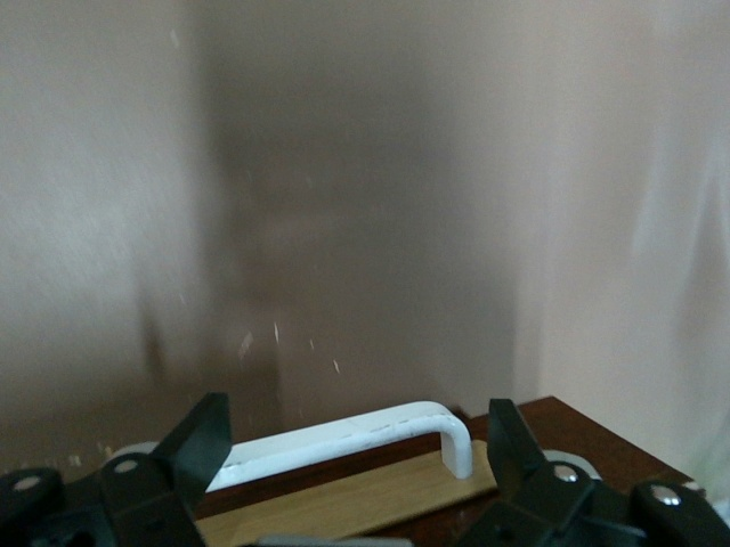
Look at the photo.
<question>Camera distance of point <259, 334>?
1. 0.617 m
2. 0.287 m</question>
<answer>2.</answer>
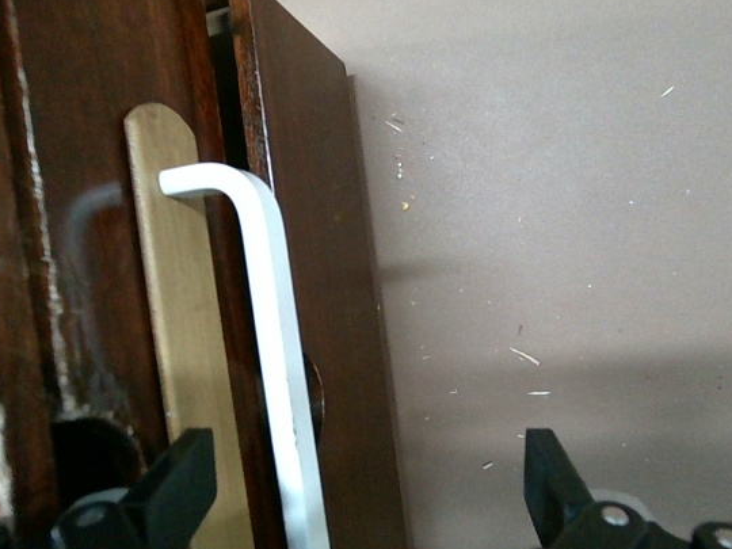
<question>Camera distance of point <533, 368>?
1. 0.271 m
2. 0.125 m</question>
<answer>1.</answer>
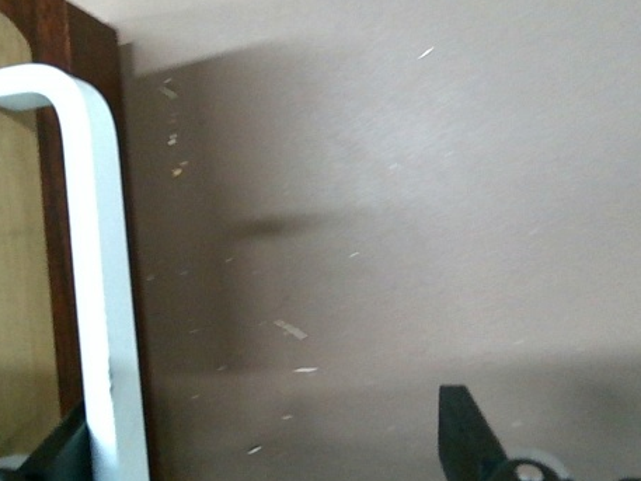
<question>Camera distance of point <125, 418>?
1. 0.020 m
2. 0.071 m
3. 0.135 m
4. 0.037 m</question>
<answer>3.</answer>
